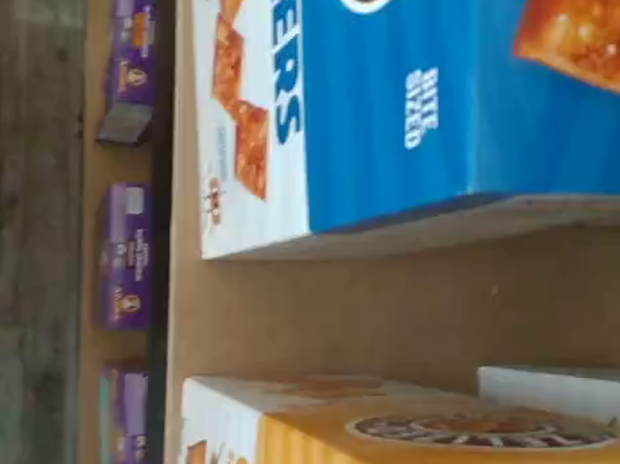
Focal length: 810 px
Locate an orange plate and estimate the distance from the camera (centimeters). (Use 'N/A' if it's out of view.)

N/A

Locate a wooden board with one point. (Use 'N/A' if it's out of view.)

x=408, y=314

